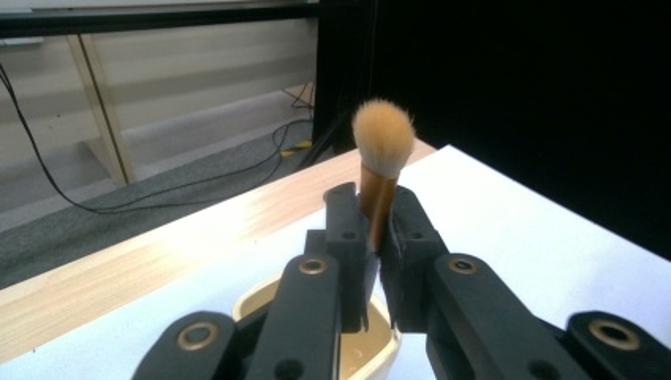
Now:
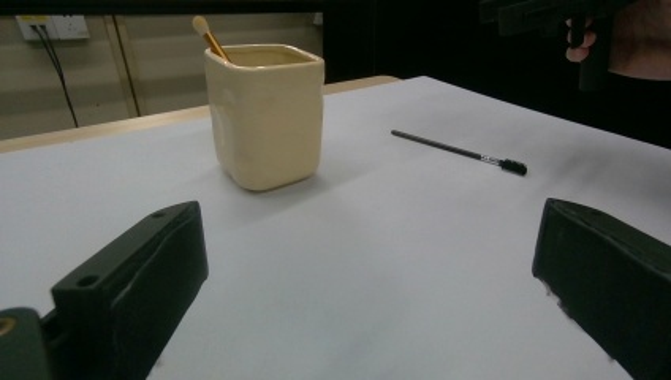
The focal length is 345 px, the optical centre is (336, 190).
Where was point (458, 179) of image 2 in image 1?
out of view
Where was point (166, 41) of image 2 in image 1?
[138, 41]
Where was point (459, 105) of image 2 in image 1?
[499, 210]
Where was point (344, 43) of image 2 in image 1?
[341, 49]
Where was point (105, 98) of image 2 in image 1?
[66, 109]
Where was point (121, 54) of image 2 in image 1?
[83, 58]
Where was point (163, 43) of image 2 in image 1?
[134, 43]
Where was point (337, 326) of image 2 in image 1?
out of view
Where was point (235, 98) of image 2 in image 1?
out of view
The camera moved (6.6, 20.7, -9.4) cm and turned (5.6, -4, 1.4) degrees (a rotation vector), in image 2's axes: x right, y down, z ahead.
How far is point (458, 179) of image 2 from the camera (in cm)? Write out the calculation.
In image 1: out of view, so can't triangulate
Depth by eye: about 35.3 cm
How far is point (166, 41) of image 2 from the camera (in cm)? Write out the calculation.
In image 1: (138, 41)
Lens distortion: small
With the camera's turn undone = (138, 41) rotated by (-5.6, 4, -1.4) degrees = (172, 88)
Shift in y = 88 - 41 = 47 px
Pixels from centre = 88 - 190 = -102 px
Depth = (focal length * move down - pixels from centre * move ahead) / shift = (345 * 20.7 - (-102) * (-9.4)) / 47 = (7141.5 - 958.8) / 47 = 6182.7 / 47 = 131.5 cm
